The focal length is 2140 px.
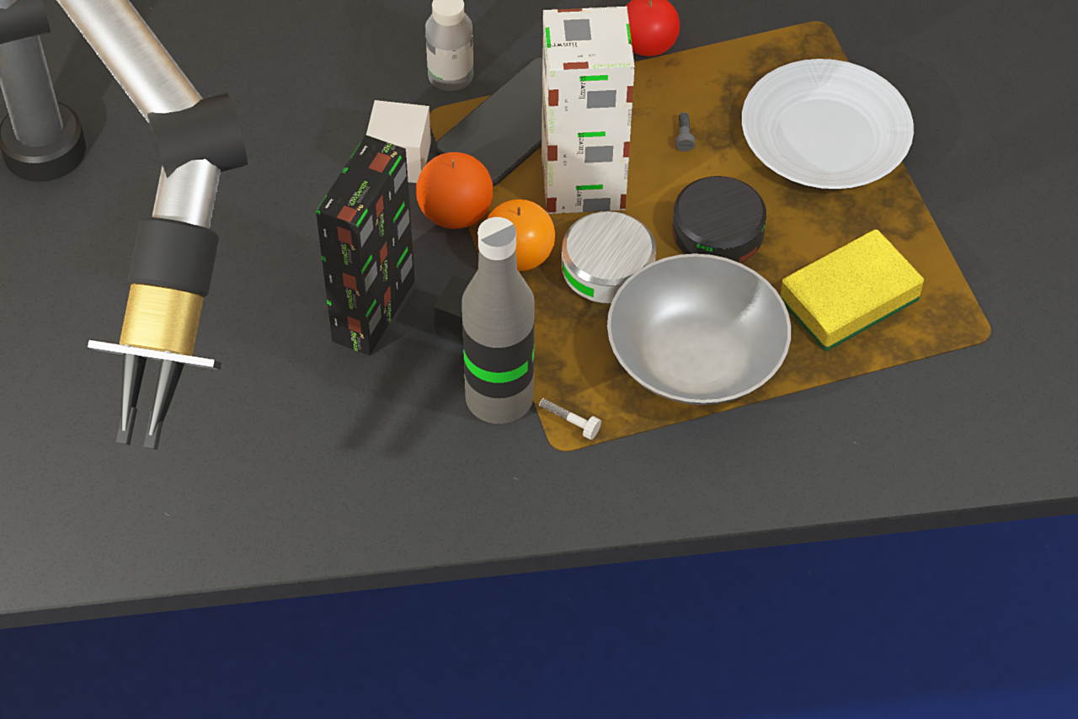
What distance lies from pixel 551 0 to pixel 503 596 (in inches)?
29.07

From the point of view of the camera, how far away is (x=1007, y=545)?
256.8 centimetres

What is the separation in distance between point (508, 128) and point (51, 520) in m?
0.576

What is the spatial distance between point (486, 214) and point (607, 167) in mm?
128

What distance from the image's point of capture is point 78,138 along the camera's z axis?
2012 mm

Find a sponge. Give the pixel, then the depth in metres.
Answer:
(851,290), 1.914 metres

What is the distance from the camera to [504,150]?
2.035 metres

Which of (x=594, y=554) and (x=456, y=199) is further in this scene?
(x=456, y=199)

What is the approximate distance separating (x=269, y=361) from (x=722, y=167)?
18.53 inches

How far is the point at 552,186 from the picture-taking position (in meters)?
1.968

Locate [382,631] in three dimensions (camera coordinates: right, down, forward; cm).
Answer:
(-18.2, 31.6, 249.7)

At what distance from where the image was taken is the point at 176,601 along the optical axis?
5.839ft

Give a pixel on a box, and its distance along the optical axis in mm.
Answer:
[366, 244], 1796 mm

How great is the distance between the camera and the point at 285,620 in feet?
8.214

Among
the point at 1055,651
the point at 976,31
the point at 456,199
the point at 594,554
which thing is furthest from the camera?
the point at 1055,651

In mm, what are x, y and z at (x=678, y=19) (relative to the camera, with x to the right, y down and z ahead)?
(136, -332, 2093)

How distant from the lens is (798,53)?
6.956ft

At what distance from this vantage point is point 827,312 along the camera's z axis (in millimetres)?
1899

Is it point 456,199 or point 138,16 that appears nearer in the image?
point 138,16
